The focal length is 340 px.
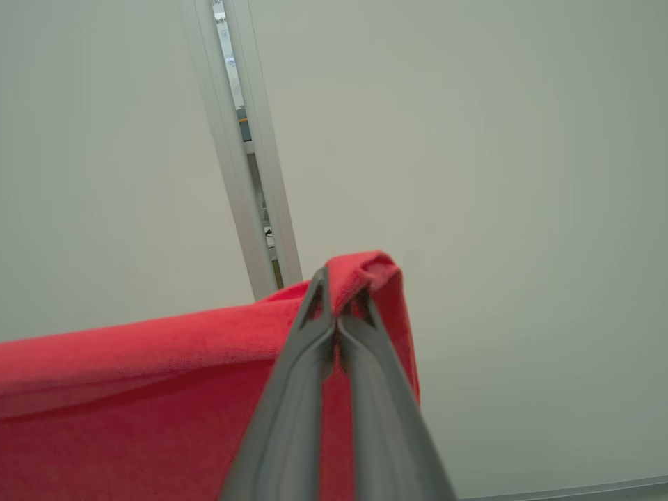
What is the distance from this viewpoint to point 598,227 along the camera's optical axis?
49.4 cm

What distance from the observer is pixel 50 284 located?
516mm

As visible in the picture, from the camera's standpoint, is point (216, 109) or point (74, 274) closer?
point (216, 109)

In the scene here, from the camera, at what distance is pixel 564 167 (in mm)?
475

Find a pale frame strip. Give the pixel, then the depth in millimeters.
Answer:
[231, 154], 474 millimeters

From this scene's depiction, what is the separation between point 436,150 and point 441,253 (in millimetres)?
146

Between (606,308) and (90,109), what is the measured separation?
80.7 cm

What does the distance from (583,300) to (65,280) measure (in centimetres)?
79.6

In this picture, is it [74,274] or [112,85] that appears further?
[74,274]

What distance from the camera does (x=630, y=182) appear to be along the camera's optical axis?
477mm

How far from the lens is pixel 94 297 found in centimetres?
52.1

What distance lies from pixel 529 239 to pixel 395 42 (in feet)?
1.081

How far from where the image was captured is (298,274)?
51.4 centimetres

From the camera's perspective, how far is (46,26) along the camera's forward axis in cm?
43.1

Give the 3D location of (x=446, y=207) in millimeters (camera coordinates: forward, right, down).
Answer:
(491, 159, -61)

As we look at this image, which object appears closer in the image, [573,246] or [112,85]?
[112,85]

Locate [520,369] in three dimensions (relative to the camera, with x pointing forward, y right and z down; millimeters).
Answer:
(552, 298, 191)

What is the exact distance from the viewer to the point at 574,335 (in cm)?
53.6
